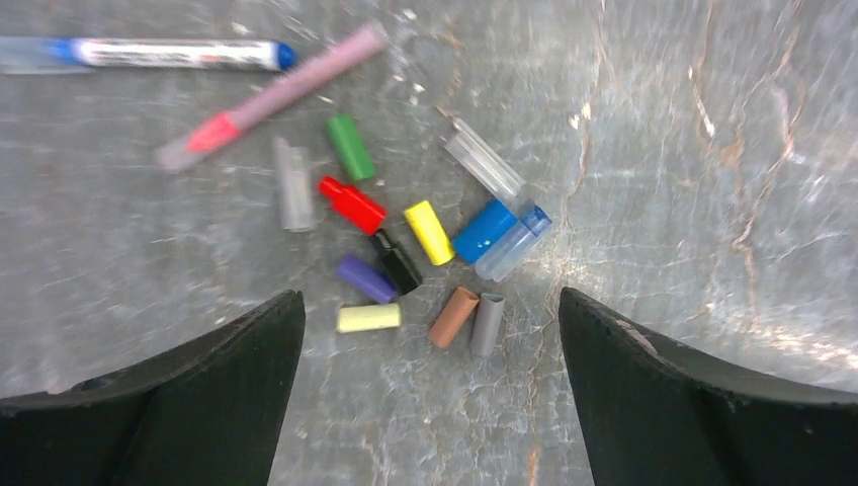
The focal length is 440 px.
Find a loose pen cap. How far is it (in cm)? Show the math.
Position in the image: (429, 232)
Opposite edges: (414, 205), (446, 263)
Size in the image = √((446 − 414)² + (263 − 205)²) = 66 px
Real size ≈ 3.1 cm
Depth = focal length × real size ÷ size in the image = 440 × 3.1 ÷ 66 = 20.7 cm
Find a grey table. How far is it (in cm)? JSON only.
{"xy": [708, 203], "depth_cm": 21.3}
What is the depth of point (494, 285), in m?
0.224
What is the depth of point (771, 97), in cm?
20.1
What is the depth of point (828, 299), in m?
0.225
